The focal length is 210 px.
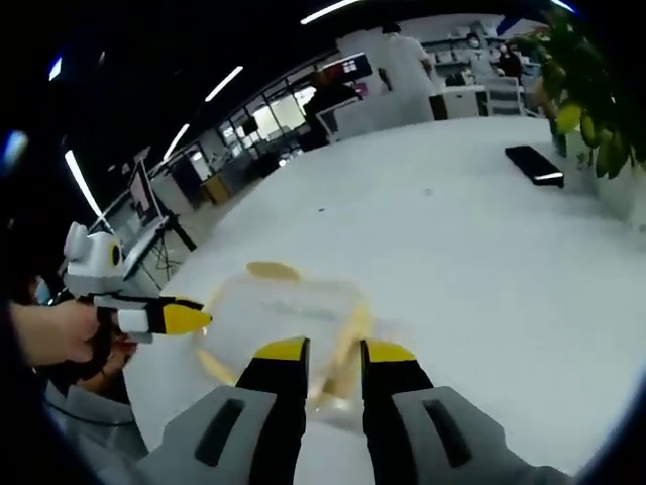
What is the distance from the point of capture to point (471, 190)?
0.941 ft

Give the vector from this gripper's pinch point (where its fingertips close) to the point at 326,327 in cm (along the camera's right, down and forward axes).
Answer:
(-1.7, 3.2, 9.0)

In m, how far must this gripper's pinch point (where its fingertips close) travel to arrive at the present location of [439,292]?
0.118

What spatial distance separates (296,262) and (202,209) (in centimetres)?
571.4

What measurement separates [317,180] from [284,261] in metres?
0.325

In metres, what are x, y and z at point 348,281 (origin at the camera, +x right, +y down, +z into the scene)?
(0.020, 0.043, 0.257)

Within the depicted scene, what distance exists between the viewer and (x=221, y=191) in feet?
14.552

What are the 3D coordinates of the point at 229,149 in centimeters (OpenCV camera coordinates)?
(-285.3, -271.1, 504.8)

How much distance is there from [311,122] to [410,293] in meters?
2.281

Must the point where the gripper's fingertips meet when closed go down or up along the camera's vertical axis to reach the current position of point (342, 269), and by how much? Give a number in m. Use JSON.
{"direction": "up", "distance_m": 0.025}

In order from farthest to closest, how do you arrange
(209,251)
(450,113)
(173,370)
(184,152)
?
1. (184,152)
2. (450,113)
3. (209,251)
4. (173,370)

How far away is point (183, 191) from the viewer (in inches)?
177.84

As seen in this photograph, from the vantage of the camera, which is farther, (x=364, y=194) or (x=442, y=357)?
(x=364, y=194)

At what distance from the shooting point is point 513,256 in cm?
17.5

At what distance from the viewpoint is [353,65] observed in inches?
88.77

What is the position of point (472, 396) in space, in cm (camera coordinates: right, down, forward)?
(10.8, 11.6, 10.6)

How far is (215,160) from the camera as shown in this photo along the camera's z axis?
4.969m

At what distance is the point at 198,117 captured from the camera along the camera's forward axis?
429.4cm

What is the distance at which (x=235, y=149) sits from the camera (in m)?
5.093

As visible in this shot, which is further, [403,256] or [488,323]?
[403,256]

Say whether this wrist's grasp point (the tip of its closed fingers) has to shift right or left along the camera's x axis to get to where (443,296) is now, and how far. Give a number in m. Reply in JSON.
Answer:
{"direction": "right", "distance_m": 0.099}

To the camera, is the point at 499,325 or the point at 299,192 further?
the point at 299,192

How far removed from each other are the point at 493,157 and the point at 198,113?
6378 mm

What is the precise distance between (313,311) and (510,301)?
21.5 cm

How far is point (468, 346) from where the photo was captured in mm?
140

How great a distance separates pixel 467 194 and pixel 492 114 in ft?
8.758

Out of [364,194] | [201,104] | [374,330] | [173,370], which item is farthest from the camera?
[201,104]
